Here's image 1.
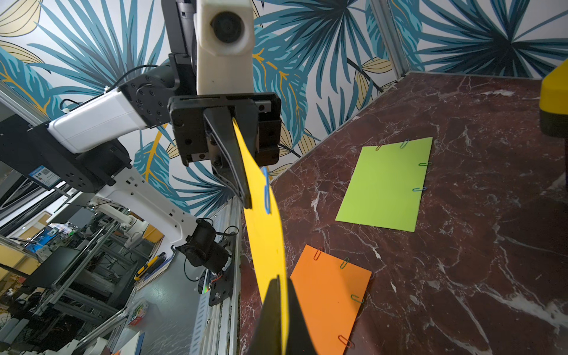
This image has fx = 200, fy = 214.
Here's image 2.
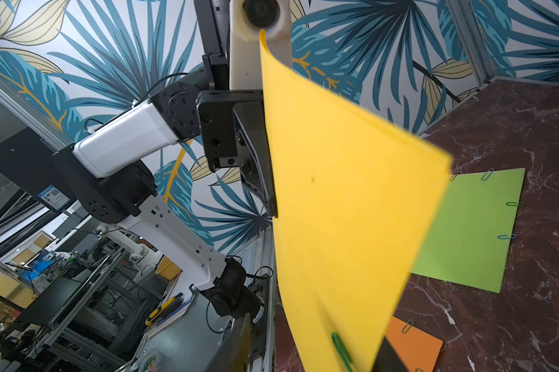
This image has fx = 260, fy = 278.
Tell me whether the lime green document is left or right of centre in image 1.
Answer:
right
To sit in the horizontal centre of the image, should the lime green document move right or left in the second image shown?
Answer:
left
